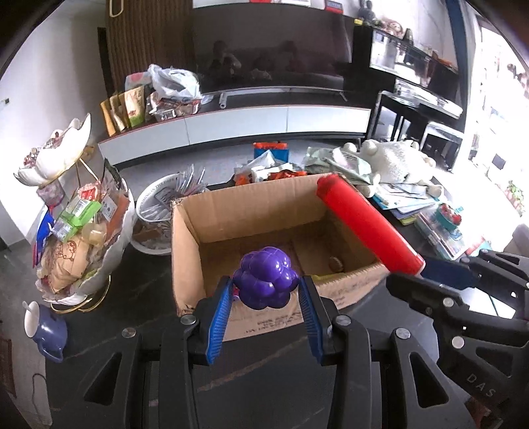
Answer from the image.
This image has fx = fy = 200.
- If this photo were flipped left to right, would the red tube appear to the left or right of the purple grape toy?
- Left.
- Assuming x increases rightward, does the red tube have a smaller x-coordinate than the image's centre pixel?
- No.
